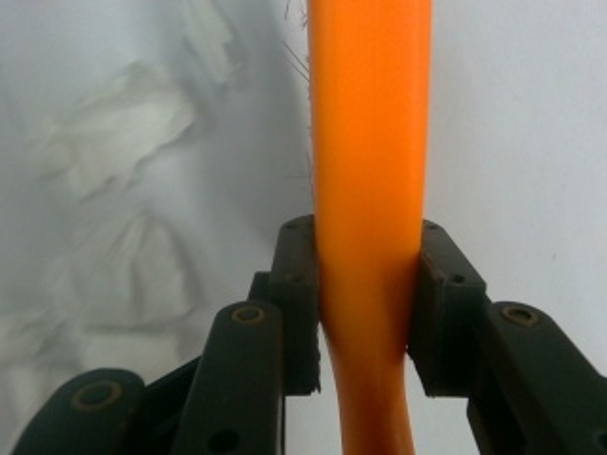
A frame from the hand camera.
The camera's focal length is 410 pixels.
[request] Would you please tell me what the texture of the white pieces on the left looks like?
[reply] They look crumpled and creased.
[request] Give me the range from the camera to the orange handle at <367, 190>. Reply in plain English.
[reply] It's 8.0 cm away.
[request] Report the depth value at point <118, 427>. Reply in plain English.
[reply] 5.3 cm from the camera.
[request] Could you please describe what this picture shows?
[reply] A dark robotic gripper is holding a smooth orange object, with a pale surface behind it and some crumpled white pieces on the left.
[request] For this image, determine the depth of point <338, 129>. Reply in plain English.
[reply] Approximately 7.8 cm.
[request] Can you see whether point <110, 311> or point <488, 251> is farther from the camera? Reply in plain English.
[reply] That would be point <488, 251>.
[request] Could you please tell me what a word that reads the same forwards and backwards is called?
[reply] It is called a palindrome.
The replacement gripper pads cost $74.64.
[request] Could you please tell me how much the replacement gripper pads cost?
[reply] The replacement gripper pads cost $74.64.
